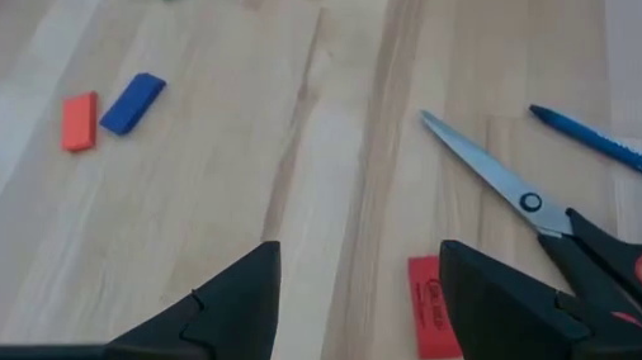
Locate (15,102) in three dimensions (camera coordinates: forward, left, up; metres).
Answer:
(0.309, 0.230, 0.059)

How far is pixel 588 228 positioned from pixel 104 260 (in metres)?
0.27

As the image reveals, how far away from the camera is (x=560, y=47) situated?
0.854 feet

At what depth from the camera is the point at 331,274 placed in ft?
0.73

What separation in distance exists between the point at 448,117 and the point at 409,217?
0.228 feet

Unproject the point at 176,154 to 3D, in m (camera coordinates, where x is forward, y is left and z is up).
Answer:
(0.269, 0.094, 0.017)

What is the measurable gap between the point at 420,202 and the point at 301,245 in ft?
0.24

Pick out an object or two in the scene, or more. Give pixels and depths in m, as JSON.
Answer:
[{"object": "flat red rectangular eraser", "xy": [428, 307], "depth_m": 0.204}, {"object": "blue eraser", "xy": [133, 102], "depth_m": 0.285}, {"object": "slim dark blue pen", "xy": [613, 148], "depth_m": 0.224}]

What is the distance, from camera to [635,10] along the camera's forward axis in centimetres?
26.4

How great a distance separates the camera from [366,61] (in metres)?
0.28

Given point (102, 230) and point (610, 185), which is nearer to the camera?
point (610, 185)

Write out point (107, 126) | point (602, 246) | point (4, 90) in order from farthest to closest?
point (4, 90), point (107, 126), point (602, 246)

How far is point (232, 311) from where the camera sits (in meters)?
0.07

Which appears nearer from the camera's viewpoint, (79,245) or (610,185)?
(610,185)

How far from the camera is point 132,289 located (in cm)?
23.6

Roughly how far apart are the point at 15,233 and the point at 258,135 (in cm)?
16.8

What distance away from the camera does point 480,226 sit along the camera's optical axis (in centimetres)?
22.2

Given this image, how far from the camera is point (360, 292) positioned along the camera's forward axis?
217 mm
